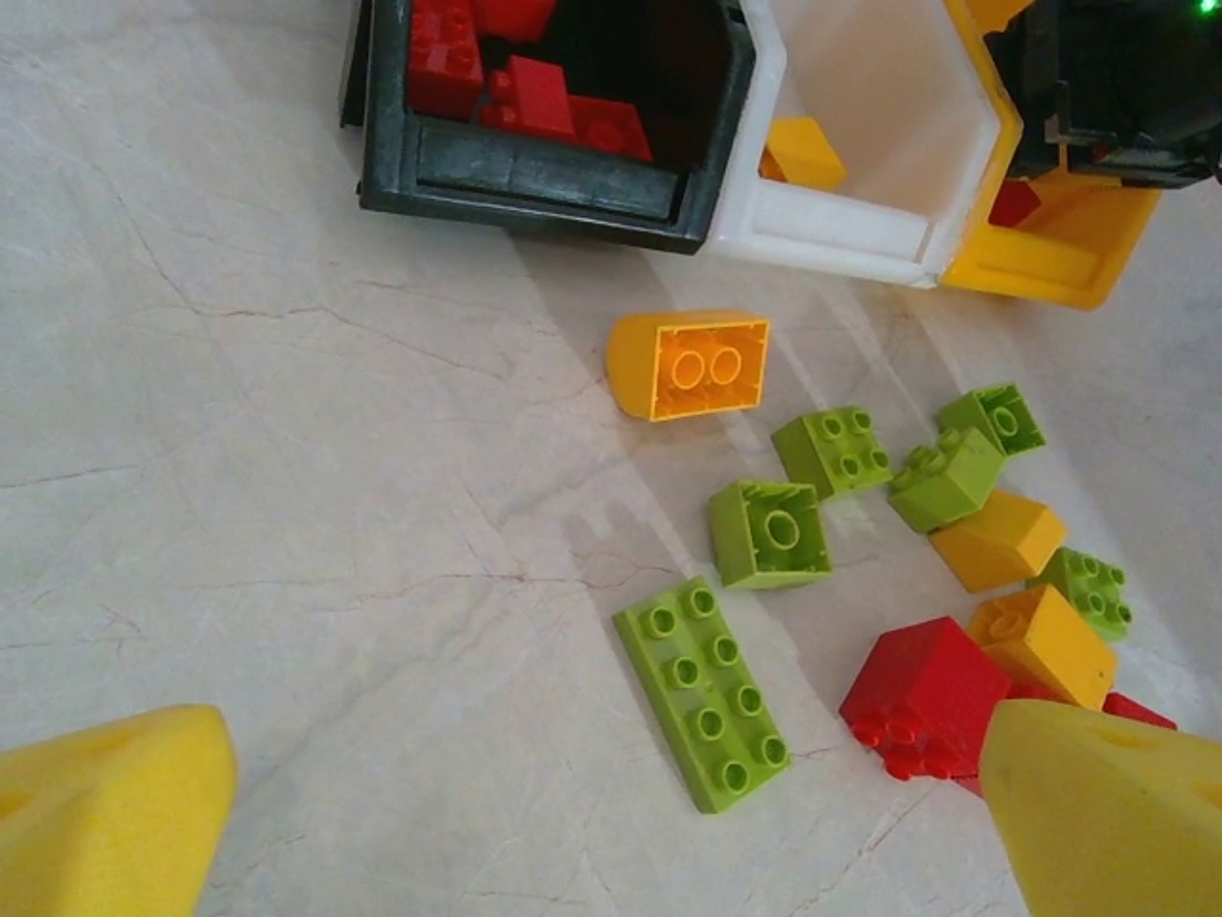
Looking through the camera, the flat green lego is about 22.3 centimeters away.
Based on the photo, the length of the flat green lego is estimated at 6.1 centimeters.
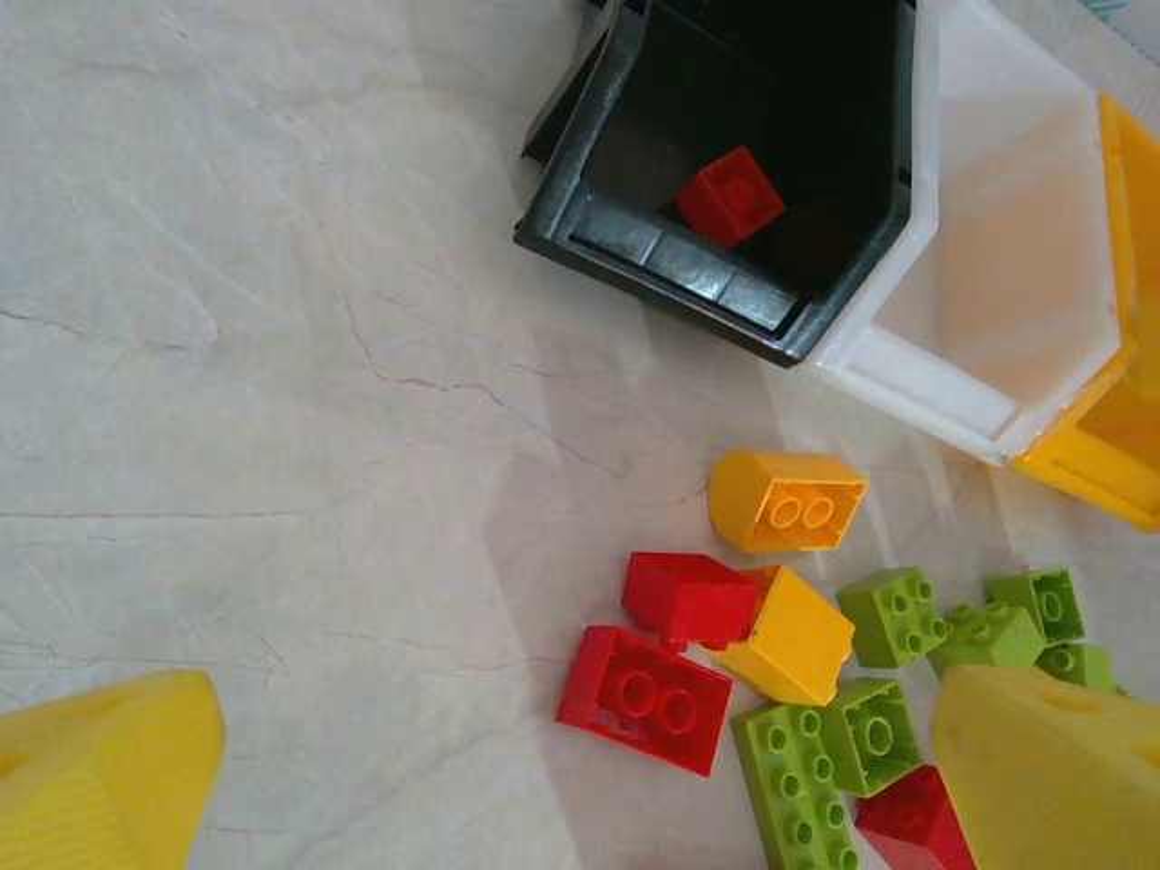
Looking through the camera, the red lego is about 21.9 centimeters away.
Based on the photo, the length of the red lego is estimated at 5.2 centimeters.
